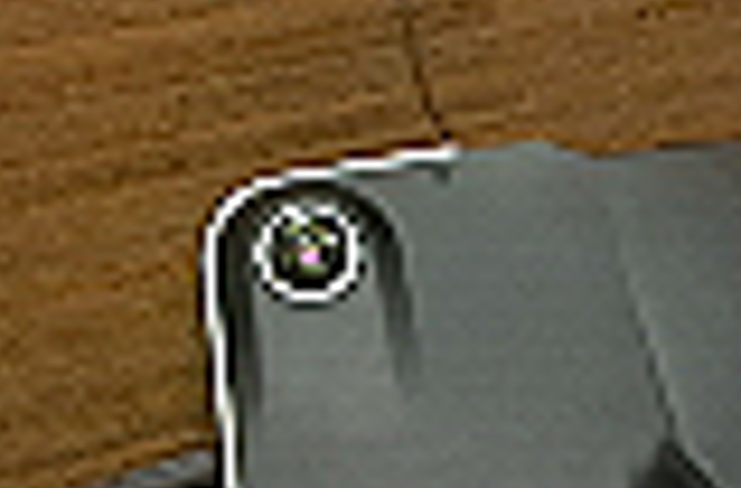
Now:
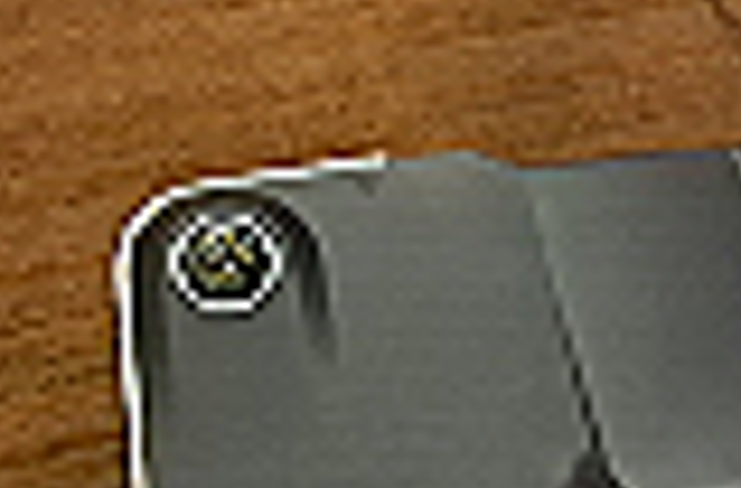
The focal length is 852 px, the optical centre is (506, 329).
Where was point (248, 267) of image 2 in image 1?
[331, 257]
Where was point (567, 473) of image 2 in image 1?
[647, 461]
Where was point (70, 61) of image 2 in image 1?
[139, 57]
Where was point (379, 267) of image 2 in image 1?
[456, 256]
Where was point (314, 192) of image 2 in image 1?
[391, 183]
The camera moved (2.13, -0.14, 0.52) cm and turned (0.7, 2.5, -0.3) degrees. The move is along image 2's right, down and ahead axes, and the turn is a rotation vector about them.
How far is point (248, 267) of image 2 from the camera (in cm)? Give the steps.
In image 1: (331, 257)
Lens distortion: small
Without the rotation = (331, 257) rotated by (-0.7, -2.5, 0.3) degrees = (292, 266)
Disparity in x = 292 − 248 = 44 px
Pixels from centre = 292 − 506 = -214 px
Depth = (focal length × move right − pixels from centre × move ahead) ÷ disparity = (852 × 2.13 − (-214) × 0.52) ÷ 44 = (1814.76 − (-111.28)) ÷ 44 = 1926.04 ÷ 44 = 43.8 cm
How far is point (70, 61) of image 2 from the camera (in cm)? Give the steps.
In image 1: (139, 57)
Lens distortion: small
Without the rotation = (139, 57) rotated by (-0.7, -2.5, 0.3) degrees = (97, 61)
Disparity in x = 97 − 70 = 27 px
Pixels from centre = 97 − 506 = -409 px
Depth = (focal length × move right − pixels from centre × move ahead) ÷ disparity = (852 × 2.13 − (-409) × 0.52) ÷ 27 = (1814.76 − (-212.68)) ÷ 27 = 2027.44 ÷ 27 = 75.1 cm
